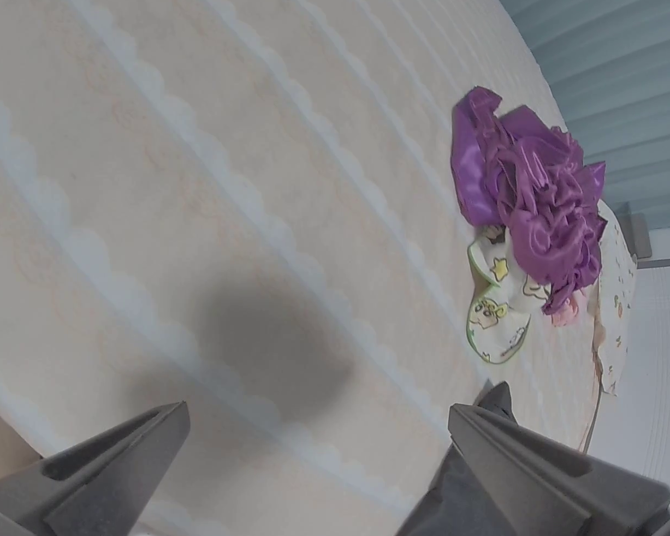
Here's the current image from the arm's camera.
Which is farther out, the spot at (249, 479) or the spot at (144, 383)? the spot at (249, 479)
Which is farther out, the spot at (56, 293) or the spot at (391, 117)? the spot at (391, 117)
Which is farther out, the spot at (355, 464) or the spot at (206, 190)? the spot at (355, 464)
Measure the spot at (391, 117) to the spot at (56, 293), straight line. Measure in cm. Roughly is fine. around 25 centimetres
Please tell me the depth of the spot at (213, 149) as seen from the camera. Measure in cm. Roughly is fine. around 13 centimetres
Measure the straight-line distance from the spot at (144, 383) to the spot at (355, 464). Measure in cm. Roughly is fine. around 14 centimetres
